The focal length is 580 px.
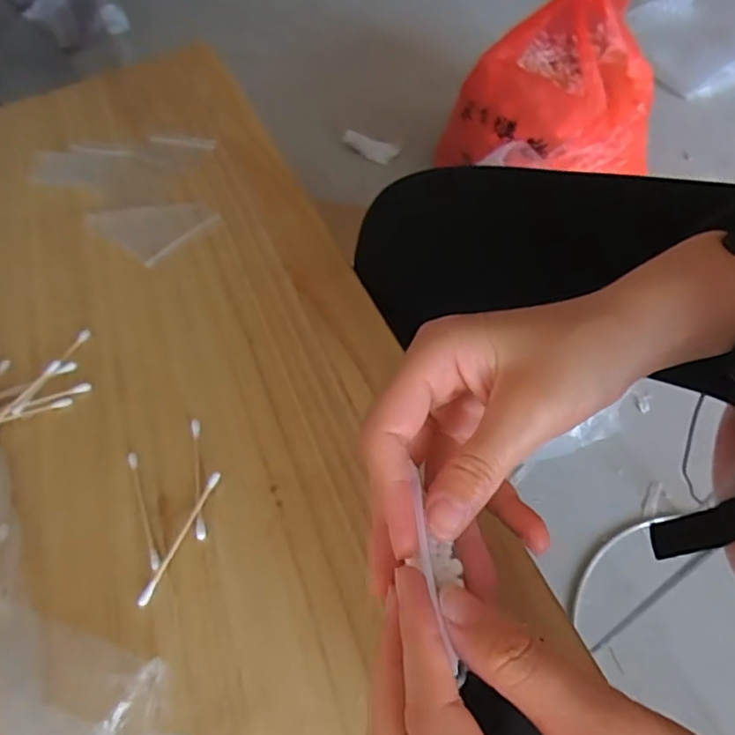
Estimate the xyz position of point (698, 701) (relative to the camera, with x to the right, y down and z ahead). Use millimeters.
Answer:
(379, 382, 661)

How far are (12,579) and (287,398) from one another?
0.16 m

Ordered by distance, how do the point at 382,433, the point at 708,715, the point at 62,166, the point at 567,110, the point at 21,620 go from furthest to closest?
the point at 567,110
the point at 708,715
the point at 62,166
the point at 21,620
the point at 382,433

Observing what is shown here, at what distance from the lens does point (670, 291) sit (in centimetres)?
22.6

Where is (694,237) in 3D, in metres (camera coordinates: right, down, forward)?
(0.142, -0.056, 0.250)

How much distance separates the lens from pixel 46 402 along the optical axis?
1.148 feet

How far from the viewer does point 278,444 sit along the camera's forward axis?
1.051 ft

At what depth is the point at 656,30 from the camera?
154.9 cm

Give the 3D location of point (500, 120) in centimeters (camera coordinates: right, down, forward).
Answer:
(22.9, -42.7, 99.8)

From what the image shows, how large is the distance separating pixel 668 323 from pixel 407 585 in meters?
0.14

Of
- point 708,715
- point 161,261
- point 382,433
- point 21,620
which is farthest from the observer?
point 708,715

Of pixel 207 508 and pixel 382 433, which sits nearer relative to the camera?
pixel 382 433

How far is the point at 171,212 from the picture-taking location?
1.484 ft

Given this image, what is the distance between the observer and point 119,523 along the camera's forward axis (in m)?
0.30

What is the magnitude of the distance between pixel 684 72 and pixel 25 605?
6.663 ft

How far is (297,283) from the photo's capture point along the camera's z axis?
39.0cm

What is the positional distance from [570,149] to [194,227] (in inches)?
30.16

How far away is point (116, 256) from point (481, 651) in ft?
1.23

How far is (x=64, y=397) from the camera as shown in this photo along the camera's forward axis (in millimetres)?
352

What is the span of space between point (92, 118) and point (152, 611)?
47.4 cm

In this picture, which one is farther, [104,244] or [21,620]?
[104,244]

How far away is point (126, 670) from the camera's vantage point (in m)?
0.25

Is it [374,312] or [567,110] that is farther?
[567,110]
